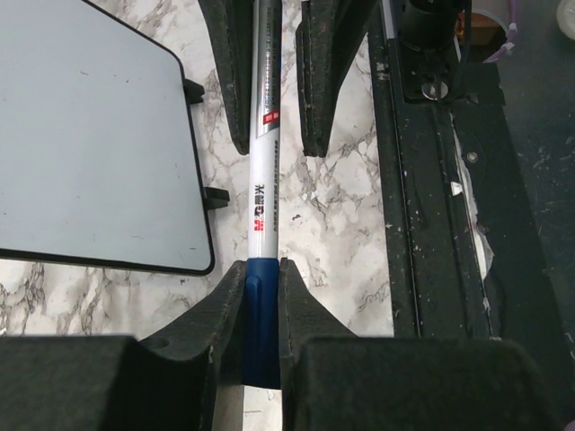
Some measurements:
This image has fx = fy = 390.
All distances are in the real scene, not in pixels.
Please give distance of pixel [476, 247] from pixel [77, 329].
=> They're about 40.9 centimeters apart.
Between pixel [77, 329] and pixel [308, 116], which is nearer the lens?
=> Pixel [308, 116] is closer to the camera.
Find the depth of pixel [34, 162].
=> It's about 28.2 centimeters away.
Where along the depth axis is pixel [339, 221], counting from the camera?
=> About 41.4 centimeters.
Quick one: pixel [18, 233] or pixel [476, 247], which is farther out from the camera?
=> Pixel [476, 247].
